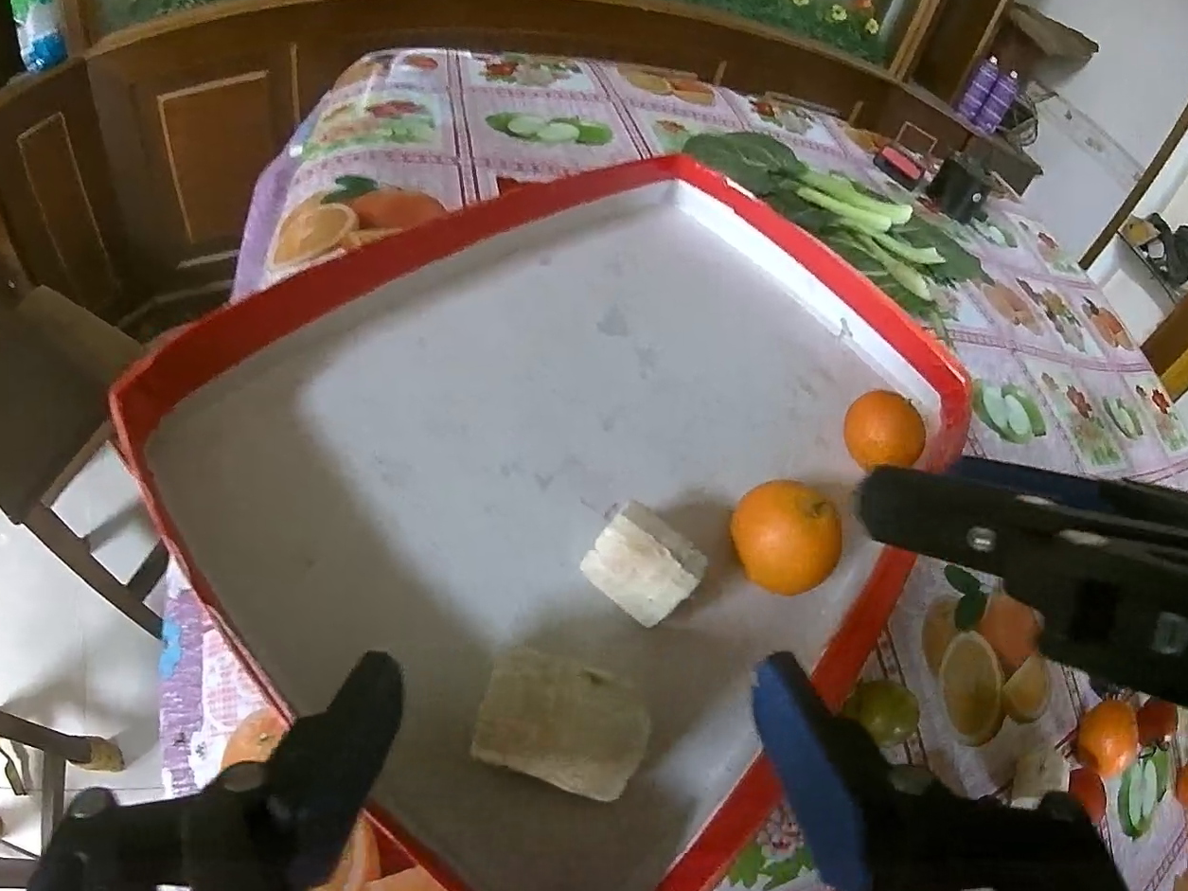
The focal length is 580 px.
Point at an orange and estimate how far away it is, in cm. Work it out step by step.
Position in the image: (786, 525)
Edge pixels: (767, 482), (810, 589)
Size in the image = sqrt((810 - 767)^2 + (589 - 482)^2) = 115 px
Physical size: about 3.4 cm
Depth = focal length * physical size / size in the image = 580 * 3.4 / 115 = 17.1 cm
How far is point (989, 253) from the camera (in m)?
0.418
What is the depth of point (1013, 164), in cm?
108.0
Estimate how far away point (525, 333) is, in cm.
21.0
